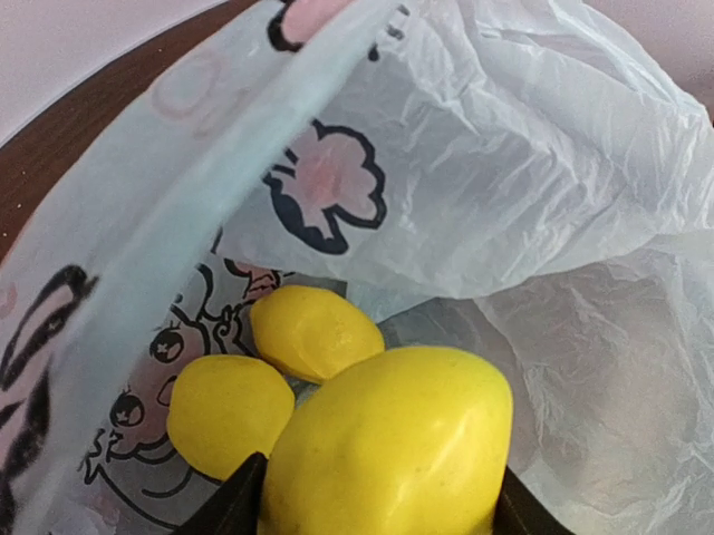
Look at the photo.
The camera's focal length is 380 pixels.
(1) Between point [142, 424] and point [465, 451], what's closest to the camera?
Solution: Weighing point [142, 424] against point [465, 451] for camera distance, the nearer is point [465, 451].
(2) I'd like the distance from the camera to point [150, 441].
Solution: The depth of point [150, 441] is 21.3 centimetres.
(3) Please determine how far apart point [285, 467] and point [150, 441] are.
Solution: Straight-line distance, point [285, 467] to point [150, 441]: 20.5 centimetres.
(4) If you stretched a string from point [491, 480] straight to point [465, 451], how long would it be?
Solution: Straight-line distance, point [491, 480] to point [465, 451]: 1.3 centimetres.
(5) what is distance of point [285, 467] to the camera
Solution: The range from the camera to point [285, 467] is 7.3 centimetres.
